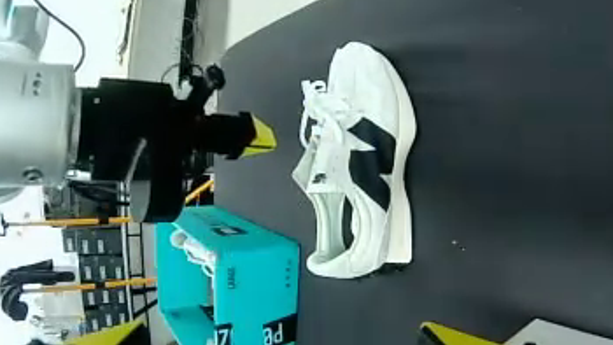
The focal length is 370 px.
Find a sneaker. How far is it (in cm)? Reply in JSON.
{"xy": [358, 121], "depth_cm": 40.7}
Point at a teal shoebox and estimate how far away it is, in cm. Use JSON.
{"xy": [232, 314], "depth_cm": 57.0}
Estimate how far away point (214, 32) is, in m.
2.89
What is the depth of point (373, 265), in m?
0.41
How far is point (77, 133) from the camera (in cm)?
23.6
